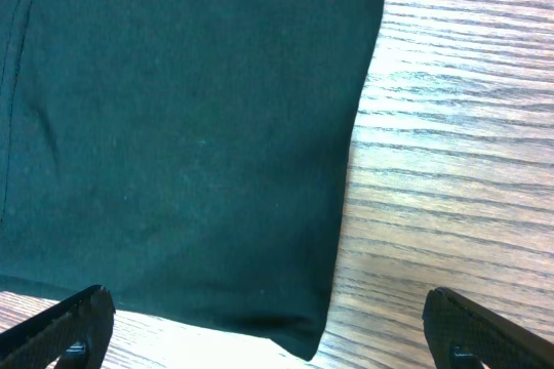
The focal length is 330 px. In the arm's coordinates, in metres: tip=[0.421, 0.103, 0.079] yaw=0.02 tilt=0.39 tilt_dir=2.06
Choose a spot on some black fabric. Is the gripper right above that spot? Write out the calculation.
Black fabric: pixel (155, 114)
Where the gripper would land: (296, 236)
Gap right in the image ≈ -0.082 m
Gap up in the image ≈ 0.065 m
Image right, in the arm's axes = (cos(yaw), sin(yaw)) = (cos(0.02), sin(0.02)) = (1.000, 0.020)
Image up, in the arm's axes = (-sin(yaw), cos(yaw)) = (-0.020, 1.000)
Move = gap right · image right + gap up · image up = -0.082 · (1.000, 0.020) + 0.065 · (-0.020, 1.000) = (-0.083, 0.063) m
Target = tip + move = (0.421, 0.103) + (-0.083, 0.063) = (0.338, 0.166) m
Length of the move = √((-0.083)² + 0.063²) = 0.104 m
Lined up (within 0.02 m)? 0.104 ≥ 0.02, so no
